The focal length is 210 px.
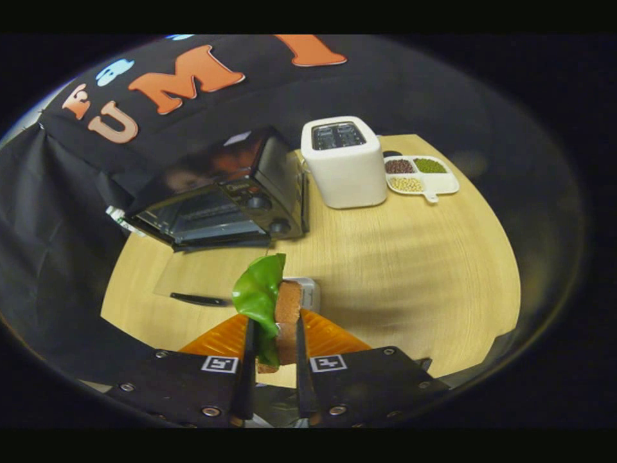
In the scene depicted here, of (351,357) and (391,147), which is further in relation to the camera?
(391,147)

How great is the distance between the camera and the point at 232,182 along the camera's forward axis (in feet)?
0.841

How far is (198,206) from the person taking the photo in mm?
483

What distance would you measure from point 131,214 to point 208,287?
262 millimetres

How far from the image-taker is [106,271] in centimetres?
71.4

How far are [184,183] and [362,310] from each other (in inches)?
14.99

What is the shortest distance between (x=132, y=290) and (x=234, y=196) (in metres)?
0.542

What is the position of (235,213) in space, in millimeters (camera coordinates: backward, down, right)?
(-455, -47, -164)

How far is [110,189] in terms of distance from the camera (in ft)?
2.521

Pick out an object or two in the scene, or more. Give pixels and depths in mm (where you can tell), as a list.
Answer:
- counter (404, 270): 317 mm
- toaster oven (221, 193)
- food (272, 308): 127 mm

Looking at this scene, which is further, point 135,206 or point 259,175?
point 135,206

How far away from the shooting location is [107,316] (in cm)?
42.8

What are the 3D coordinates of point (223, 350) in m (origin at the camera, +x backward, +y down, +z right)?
(-0.080, 0.066, -0.038)

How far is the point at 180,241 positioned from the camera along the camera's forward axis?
0.454 metres

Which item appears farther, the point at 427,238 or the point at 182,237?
the point at 182,237

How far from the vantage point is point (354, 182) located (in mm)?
353

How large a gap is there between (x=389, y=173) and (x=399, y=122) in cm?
32.4

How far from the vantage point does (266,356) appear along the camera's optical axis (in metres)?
0.113
